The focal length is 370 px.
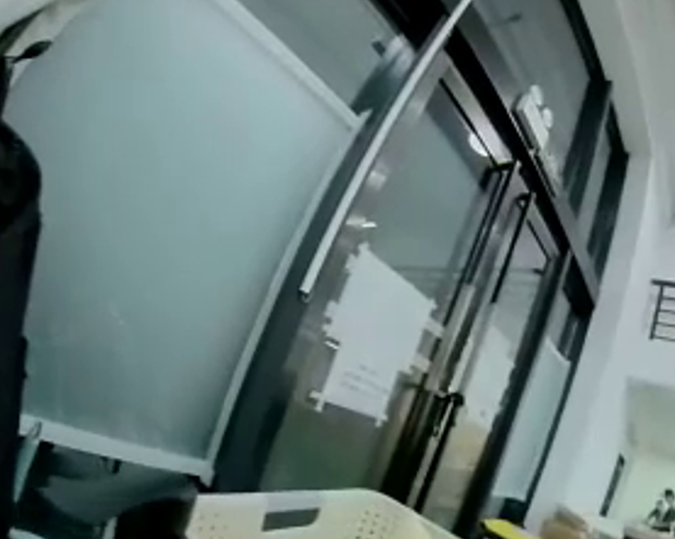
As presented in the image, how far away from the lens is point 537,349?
6.924 feet

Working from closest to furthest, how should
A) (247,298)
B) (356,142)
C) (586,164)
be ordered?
(247,298)
(356,142)
(586,164)

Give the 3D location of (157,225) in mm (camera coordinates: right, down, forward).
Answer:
(-463, -127, 976)

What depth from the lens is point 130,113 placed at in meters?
0.932

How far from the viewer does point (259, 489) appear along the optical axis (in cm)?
105.7

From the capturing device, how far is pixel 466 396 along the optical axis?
1.682 meters

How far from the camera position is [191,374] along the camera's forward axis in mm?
1012

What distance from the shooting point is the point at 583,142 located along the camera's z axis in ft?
9.163

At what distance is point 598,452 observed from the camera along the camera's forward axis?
7.869 ft

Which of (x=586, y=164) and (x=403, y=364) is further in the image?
(x=586, y=164)

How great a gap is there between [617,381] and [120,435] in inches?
139.87

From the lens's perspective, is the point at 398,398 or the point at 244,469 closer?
the point at 244,469

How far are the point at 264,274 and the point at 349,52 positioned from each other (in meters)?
0.884

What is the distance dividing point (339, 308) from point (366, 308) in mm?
120

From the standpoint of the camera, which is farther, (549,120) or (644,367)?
(644,367)

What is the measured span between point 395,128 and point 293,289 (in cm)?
69.0

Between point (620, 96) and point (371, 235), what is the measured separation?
348.4cm

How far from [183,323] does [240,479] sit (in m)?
0.479

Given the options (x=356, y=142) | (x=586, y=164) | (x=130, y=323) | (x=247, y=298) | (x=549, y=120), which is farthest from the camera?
(x=586, y=164)

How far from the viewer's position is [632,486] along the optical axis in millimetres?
2911

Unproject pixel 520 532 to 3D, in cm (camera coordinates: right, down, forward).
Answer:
(119.5, 173.7, 182.3)

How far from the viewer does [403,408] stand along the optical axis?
1.457 meters

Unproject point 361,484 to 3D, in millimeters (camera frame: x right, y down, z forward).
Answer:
(71, 864, 1328)
